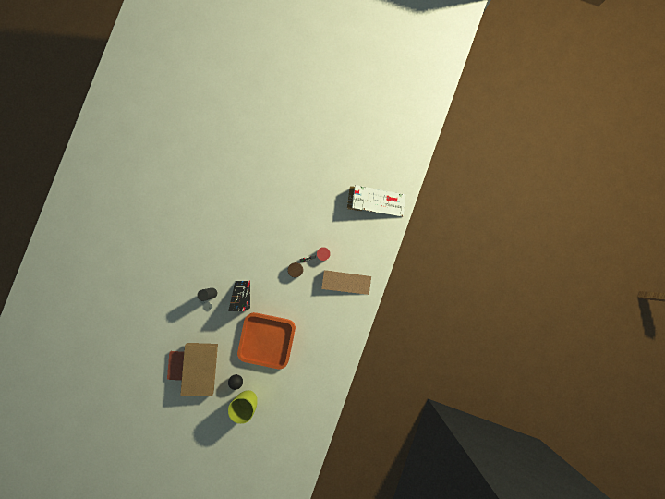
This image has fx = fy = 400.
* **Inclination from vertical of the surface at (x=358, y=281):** 78 degrees
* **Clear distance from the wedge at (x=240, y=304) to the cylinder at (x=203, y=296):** 1.9 in
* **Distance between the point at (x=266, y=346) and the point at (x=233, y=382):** 4.9 in
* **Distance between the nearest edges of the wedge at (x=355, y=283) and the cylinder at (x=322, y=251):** 1.0 in
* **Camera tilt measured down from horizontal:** 88 degrees
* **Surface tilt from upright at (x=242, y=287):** 46 degrees
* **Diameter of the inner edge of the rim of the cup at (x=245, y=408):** 2.4 in
